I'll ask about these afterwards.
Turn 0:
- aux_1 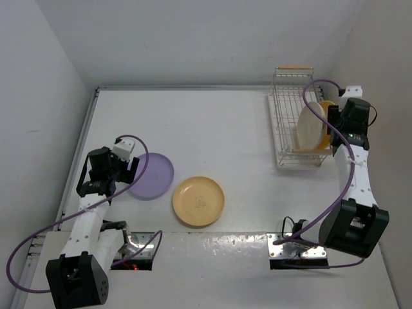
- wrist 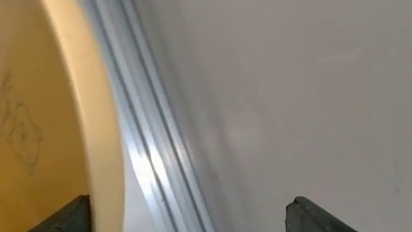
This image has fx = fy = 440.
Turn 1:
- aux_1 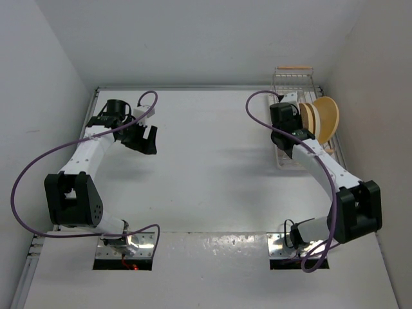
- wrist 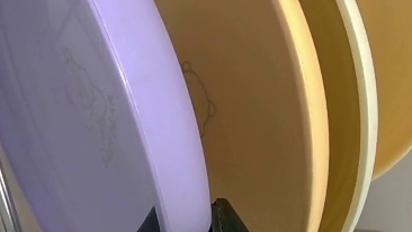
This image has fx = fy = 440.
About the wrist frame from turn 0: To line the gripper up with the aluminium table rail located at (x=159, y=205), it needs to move 1.2 inches to the left.
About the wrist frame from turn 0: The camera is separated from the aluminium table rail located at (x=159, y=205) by 15.5 inches.
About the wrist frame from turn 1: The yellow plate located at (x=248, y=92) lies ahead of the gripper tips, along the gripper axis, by 1.4 inches.
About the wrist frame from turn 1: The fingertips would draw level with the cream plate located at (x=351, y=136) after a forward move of 0.4 inches.
